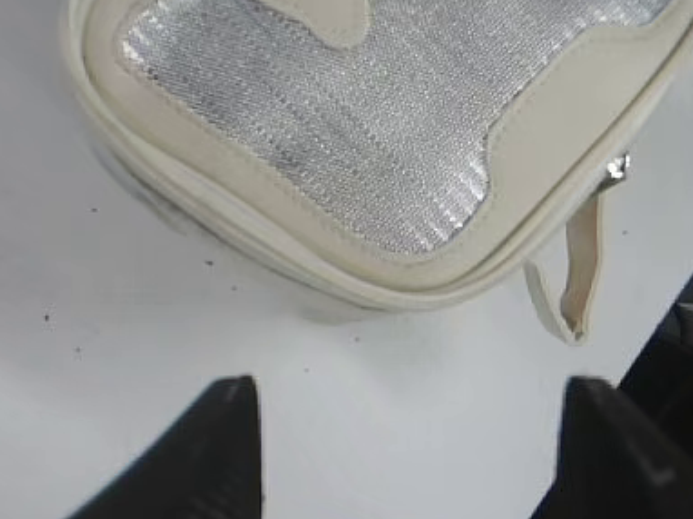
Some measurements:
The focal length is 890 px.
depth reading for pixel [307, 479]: 37.3 centimetres
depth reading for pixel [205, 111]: 24.6 centimetres
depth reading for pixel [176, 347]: 37.2 centimetres
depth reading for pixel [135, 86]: 24.1 centimetres
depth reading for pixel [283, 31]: 24.7 centimetres
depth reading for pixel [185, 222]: 26.0 centimetres
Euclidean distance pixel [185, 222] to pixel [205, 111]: 3.4 centimetres
